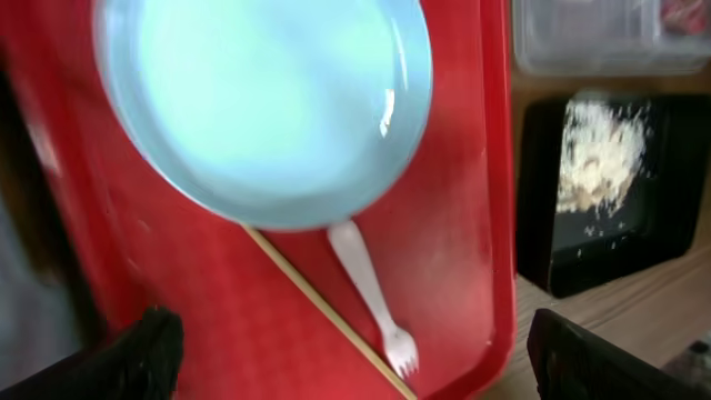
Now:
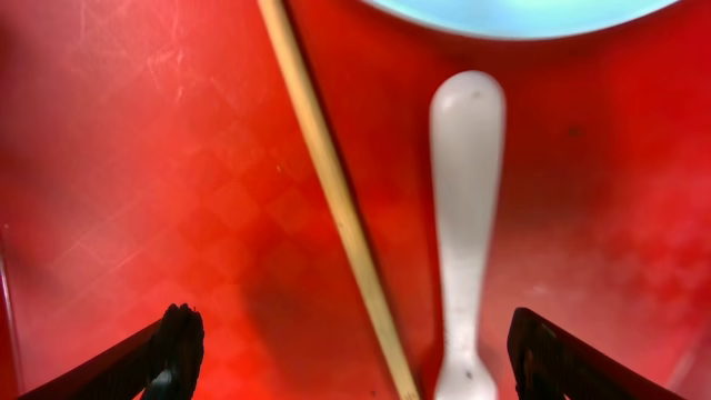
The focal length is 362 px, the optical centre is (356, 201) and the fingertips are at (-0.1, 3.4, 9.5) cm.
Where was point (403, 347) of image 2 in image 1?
[362, 338]
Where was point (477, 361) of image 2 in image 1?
[397, 328]
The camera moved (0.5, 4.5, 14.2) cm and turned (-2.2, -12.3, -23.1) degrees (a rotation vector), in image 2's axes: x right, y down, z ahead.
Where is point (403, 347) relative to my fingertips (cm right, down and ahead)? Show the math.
Same point in image 1: (362, 338)
Lens distortion: small
With the camera's turn undone = (362, 338) rotated by (2.2, 12.3, 23.1) degrees = (386, 331)
Disparity in x = 386 − 403 = -17 px
Pixels from centre = 386 − 356 = 30 px
Depth = (focal length × move right − pixels from centre × move ahead) / disparity = (362 × 0.5 − 30 × 14.2) / (-17) = (181 − 426) / (-17) = -245 / (-17) = 14.4 cm
Right of the camera = (x − centre x) × depth / focal length = (403 − 356) × 14.4 / 362 = 1.9 cm
Down from the camera = (y − centre y) × depth / focal length = (347 − 201) × 14.4 / 362 = 5.8 cm
Offset = (right, down, depth) − fingertips = (1.9, 5.8, 14.4) − (-0.1, 3.4, 9.5) = (2.0, 2.4, 4.9) cm
If I closed now, would that point be between the fingertips? no
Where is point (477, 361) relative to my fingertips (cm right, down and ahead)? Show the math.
Same point in image 1: (397, 328)
Lens distortion: small
With the camera's turn undone = (397, 328) rotated by (2.2, 12.3, 23.1) degrees = (423, 338)
Disparity in x = 423 − 477 = -54 px
Pixels from centre = 423 − 356 = 67 px
Depth = (focal length × move right − pixels from centre × move ahead) / disparity = (362 × 0.5 − 67 × 14.2) / (-54) = (181 − 951.4) / (-54) = -770.4 / (-54) = 14.3 cm
Right of the camera = (x − centre x) × depth / focal length = (477 − 356) × 14.3 / 362 = 4.8 cm
Down from the camera = (y − centre y) × depth / focal length = (361 − 201) × 14.3 / 362 = 6.3 cm
Offset = (right, down, depth) − fingertips = (4.8, 6.3, 14.3) − (-0.1, 3.4, 9.5) = (4.9, 2.9, 4.8) cm
If I closed now, would that point be between the fingertips? no
